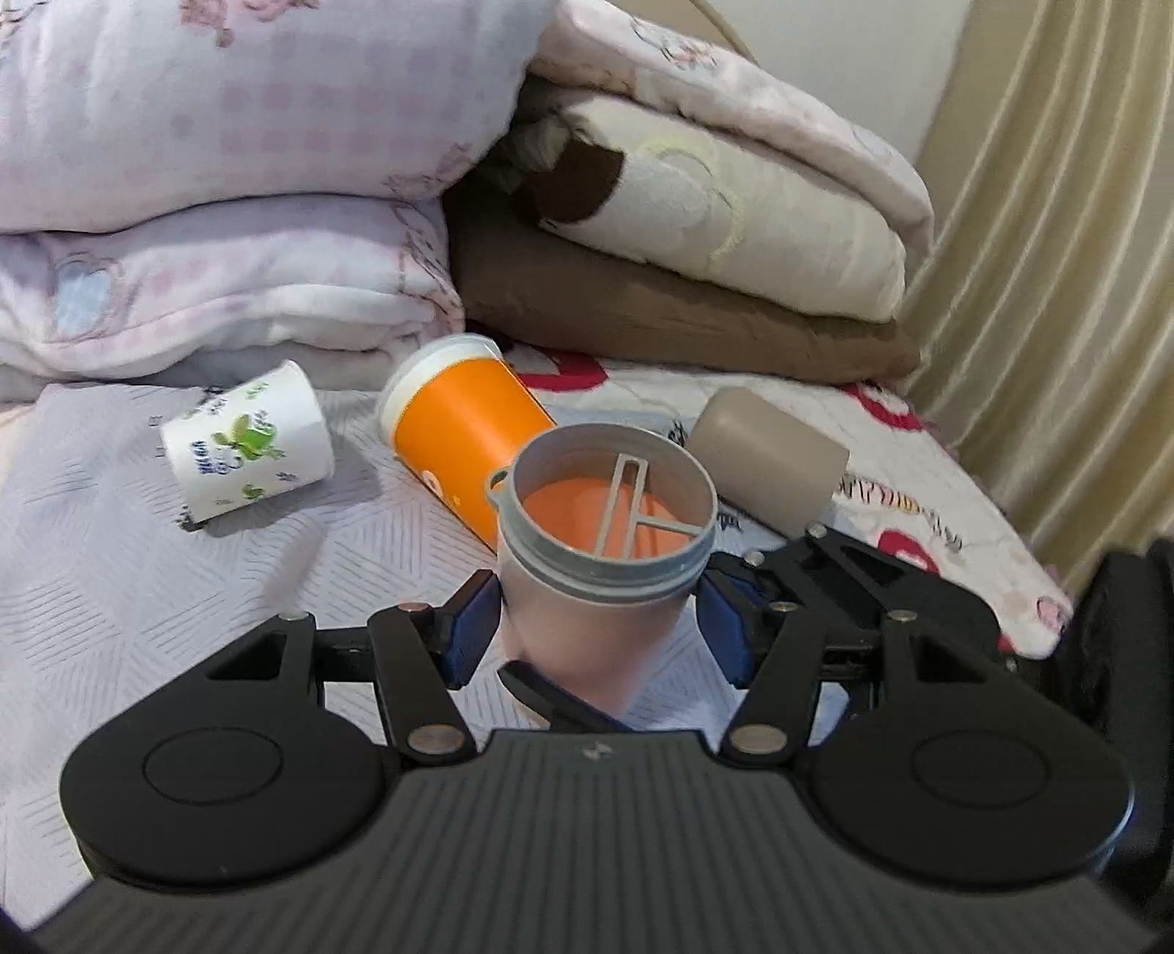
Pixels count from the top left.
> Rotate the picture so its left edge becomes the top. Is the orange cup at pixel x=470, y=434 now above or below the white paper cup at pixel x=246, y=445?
Below.
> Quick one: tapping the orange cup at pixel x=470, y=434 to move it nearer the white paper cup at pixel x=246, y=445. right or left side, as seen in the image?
Right.
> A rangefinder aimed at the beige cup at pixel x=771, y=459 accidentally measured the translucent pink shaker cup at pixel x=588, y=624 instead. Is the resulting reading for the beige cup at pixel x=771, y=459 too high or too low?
Too low.
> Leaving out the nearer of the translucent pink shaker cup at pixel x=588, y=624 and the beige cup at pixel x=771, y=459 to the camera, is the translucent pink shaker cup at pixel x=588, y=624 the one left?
No.
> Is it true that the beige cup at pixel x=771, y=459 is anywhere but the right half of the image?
No.
